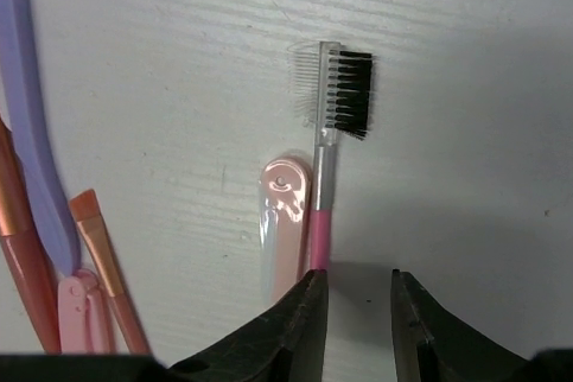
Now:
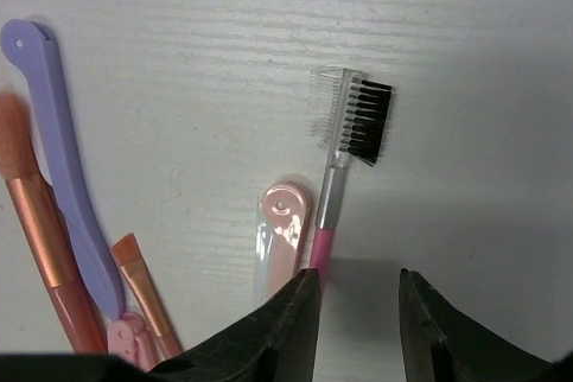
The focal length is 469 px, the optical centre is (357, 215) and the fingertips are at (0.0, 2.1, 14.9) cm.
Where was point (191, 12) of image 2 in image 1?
out of view
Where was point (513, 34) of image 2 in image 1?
[500, 28]
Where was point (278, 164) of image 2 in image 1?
[248, 133]
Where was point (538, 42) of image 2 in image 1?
[525, 38]
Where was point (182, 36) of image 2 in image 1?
out of view
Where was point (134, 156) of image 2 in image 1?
[100, 109]
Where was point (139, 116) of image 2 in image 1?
[108, 69]
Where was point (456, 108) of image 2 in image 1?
[437, 98]
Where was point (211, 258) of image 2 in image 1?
[172, 223]
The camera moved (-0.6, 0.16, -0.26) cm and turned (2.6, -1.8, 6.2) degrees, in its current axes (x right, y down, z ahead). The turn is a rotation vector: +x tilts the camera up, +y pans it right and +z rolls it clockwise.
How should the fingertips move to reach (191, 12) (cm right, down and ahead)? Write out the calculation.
Match in image 1: out of view, so can't triangulate
Depth by eye ≈ 14.2 cm
Right of the camera = (x - centre x) * depth / focal length = (191 - 357) * 14.2 / 469 = -5.0 cm
Down from the camera = (y - centre y) * depth / focal length = (12 - 215) * 14.2 / 469 = -6.1 cm
Offset = (right, down, depth) - fingertips = (-5.0, -6.1, 14.2) - (0.0, 2.1, 14.9) = (-5.0, -8.2, -0.7) cm
Between the fingers? no
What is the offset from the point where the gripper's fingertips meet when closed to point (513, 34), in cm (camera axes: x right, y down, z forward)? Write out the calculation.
Match in image 1: (500, 28)
Lens distortion: small
With the camera's turn undone = (500, 28) rotated by (-2.6, 1.8, -6.2) degrees = (494, 36)
Disparity in x = 494 - 513 = -19 px
Pixels from centre = 494 - 357 = 137 px
Depth = (focal length * move right - pixels from centre * move ahead) / disparity = (469 * (-0.6) - 137 * (-0.26)) / (-19) = (-281.4 - (-35.62)) / (-19) = -245.78 / (-19) = 12.9 cm
Right of the camera = (x - centre x) * depth / focal length = (513 - 357) * 12.9 / 469 = 4.3 cm
Down from the camera = (y - centre y) * depth / focal length = (34 - 215) * 12.9 / 469 = -5.0 cm
Offset = (right, down, depth) - fingertips = (4.3, -5.0, 12.9) - (0.0, 2.1, 14.9) = (4.3, -7.1, -2.0) cm
Between the fingers? no
